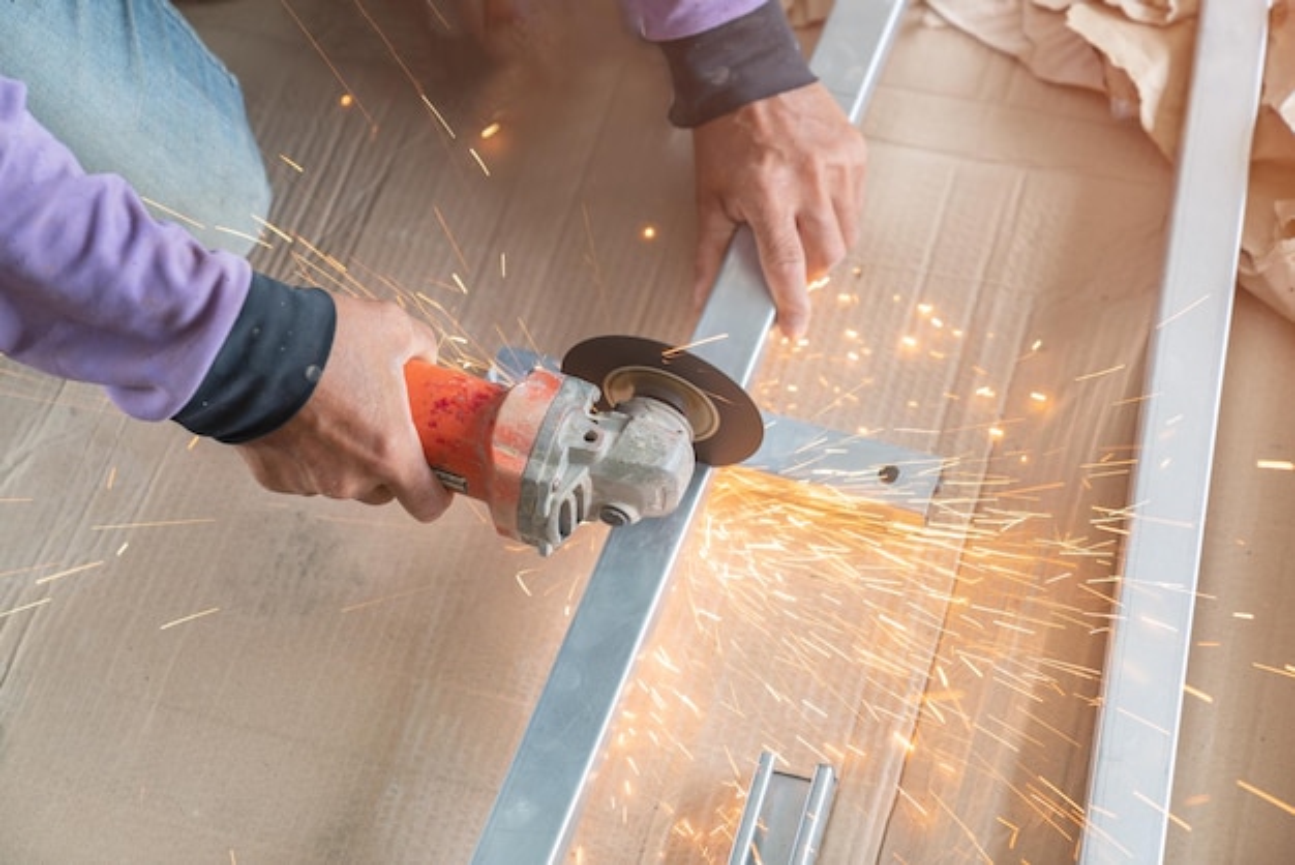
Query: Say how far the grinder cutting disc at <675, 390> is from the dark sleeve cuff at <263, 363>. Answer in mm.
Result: 213 millimetres.
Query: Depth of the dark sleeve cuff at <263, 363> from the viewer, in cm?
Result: 90.4 centimetres.
